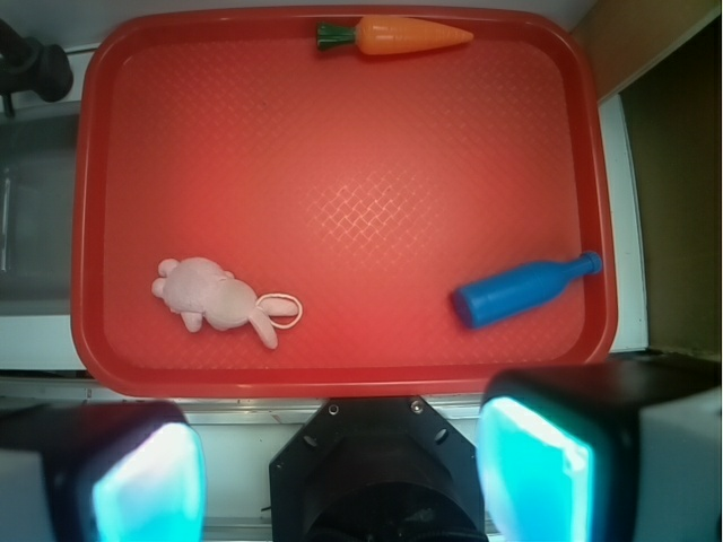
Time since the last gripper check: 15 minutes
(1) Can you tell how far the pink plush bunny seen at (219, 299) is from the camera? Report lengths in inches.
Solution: 10.1
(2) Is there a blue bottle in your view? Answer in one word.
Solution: Yes
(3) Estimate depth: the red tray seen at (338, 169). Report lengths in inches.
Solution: 11.2
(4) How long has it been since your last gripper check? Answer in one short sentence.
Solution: It has been 15 minutes since my last gripper check.
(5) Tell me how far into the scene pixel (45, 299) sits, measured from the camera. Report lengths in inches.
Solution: 11.2
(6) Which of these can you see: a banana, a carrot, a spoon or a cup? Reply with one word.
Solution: Carrot
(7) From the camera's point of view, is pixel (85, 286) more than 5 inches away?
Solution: Yes.
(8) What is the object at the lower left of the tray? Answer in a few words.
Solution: A pink plush bunny
